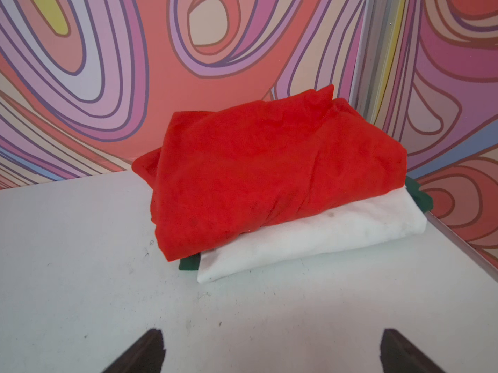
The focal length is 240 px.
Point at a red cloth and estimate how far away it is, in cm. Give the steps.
Position in the image: (250, 166)
Endpoints: (153, 193), (370, 124)
Apparent size = sqrt((370 - 153)**2 + (193 - 124)**2) = 228 px
Physical size ~ 22.7 cm
Depth = focal length * physical size / apparent size = 240 * 22.7 / 228 = 23.9 cm
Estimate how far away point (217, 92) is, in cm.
39.4
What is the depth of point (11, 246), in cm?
26.9
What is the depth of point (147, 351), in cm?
8.4
